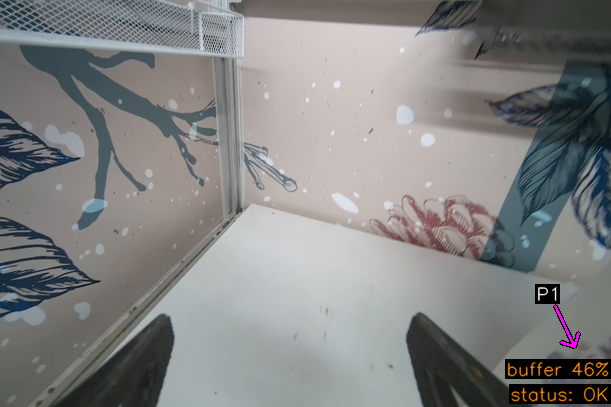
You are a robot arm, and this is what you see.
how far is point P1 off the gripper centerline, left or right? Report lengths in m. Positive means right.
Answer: 0.184
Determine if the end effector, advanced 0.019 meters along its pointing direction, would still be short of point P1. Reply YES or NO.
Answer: YES
